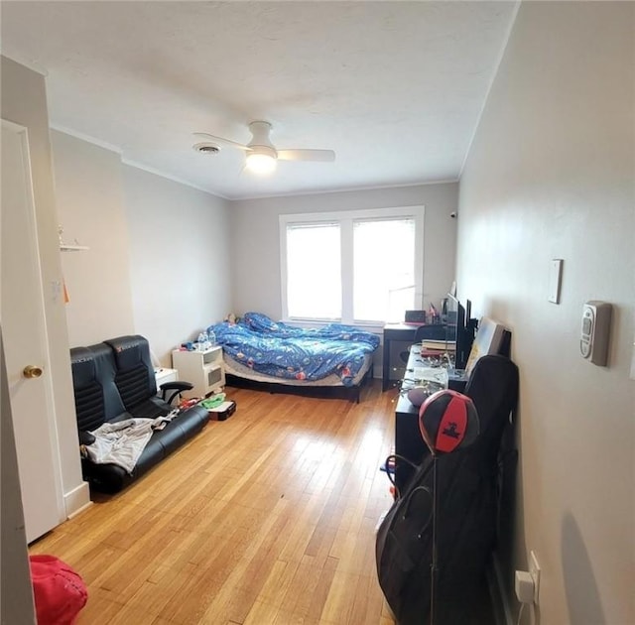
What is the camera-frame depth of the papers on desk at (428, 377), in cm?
218.0
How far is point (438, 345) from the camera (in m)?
2.799
